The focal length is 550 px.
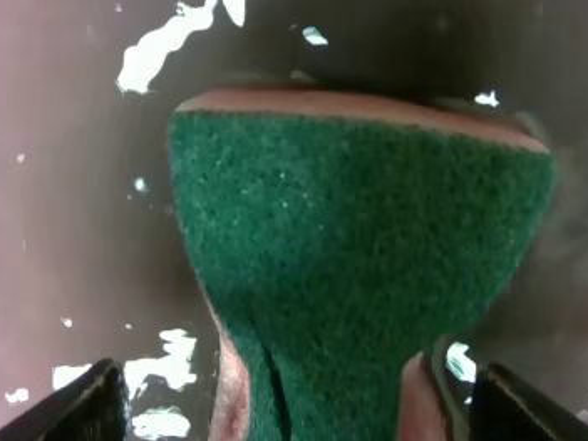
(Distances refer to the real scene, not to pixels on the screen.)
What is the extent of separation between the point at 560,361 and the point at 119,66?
0.337 ft

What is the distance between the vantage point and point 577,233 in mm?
100

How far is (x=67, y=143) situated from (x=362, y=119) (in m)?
0.061

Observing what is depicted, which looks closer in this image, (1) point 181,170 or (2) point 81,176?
(1) point 181,170

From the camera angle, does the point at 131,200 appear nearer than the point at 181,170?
No

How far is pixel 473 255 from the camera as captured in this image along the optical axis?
7.9cm

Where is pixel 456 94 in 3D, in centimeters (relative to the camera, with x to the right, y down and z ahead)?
(2.9, -2.2, 9.4)

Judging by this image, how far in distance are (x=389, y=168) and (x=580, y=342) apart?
0.063 m

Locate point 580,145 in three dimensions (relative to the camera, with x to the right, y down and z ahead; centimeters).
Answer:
(5.1, -1.3, 9.5)

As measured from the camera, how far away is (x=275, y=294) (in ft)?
0.262

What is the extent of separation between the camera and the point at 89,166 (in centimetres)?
10.6

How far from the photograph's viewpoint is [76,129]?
4.08 inches

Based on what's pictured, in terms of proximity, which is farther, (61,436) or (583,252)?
(583,252)

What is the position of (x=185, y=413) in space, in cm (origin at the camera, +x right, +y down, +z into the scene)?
(-2.4, 4.2, 12.2)

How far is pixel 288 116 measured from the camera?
0.074 meters

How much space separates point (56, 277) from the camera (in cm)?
11.5

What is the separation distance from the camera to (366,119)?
74 millimetres

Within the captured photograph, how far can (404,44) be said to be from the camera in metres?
0.093

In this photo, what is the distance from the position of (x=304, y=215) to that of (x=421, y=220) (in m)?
0.016

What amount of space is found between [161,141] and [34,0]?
34 millimetres
